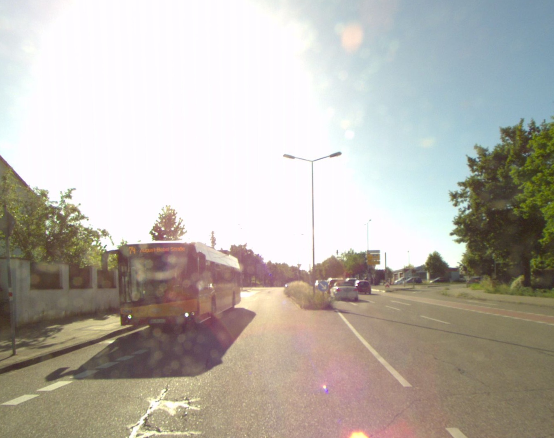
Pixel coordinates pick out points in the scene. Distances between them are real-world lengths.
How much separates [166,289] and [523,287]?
2809cm

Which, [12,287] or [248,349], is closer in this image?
[248,349]

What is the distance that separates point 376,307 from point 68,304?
1488cm

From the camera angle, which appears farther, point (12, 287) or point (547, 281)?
point (547, 281)

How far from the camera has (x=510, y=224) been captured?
2712 cm

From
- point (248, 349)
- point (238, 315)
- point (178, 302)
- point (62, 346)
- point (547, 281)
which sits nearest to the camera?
point (248, 349)

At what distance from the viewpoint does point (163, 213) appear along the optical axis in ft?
146

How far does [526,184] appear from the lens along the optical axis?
24.2 m

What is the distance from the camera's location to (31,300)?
12662 millimetres

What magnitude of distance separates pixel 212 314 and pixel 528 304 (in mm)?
18591

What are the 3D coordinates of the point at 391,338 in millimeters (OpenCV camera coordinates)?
(3125, 3267, 9848)

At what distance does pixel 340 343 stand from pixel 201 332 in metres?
5.32

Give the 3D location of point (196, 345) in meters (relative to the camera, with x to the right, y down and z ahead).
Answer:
(-2.19, 3.44, 9.70)

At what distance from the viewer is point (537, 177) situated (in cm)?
2051

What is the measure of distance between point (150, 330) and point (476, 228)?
1029 inches

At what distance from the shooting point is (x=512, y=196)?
27117 mm

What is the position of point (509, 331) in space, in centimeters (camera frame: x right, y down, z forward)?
(699, 339, 1085)

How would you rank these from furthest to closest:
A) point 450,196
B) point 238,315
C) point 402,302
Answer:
point 450,196
point 402,302
point 238,315

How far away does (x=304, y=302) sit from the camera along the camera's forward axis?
64.7ft

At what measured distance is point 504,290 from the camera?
30.2 meters

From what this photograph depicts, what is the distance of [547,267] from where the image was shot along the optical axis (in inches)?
1166

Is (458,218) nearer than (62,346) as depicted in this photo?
No

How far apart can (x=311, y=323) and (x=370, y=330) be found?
8.55 ft
